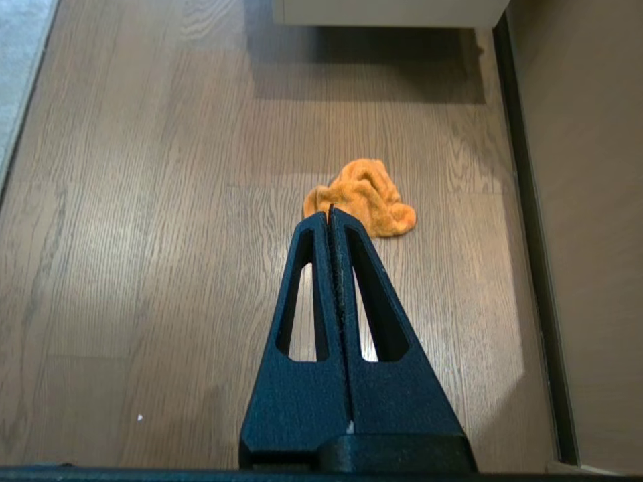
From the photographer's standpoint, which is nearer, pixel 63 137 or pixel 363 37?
pixel 63 137

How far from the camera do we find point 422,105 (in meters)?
0.83

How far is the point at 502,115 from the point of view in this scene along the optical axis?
2.730ft

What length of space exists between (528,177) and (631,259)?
0.26m

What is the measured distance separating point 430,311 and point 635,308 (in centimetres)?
26.3

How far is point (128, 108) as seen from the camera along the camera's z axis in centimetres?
79.1

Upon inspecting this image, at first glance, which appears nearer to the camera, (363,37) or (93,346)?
(93,346)

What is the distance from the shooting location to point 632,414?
1.633 feet

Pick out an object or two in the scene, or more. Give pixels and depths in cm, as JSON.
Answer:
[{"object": "cloth", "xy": [367, 194], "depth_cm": 70.6}]

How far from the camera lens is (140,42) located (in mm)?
843

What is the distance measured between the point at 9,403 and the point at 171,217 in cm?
37.3

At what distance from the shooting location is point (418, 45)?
87.7 cm

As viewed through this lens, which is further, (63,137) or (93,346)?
(63,137)

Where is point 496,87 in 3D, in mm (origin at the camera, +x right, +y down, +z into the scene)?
(338, -299, 855)

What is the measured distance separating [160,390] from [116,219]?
298mm

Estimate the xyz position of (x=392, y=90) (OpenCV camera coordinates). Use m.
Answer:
(0.134, -0.290, 0.836)

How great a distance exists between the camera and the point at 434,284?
27.73 inches

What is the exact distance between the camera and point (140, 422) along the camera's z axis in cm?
61.0
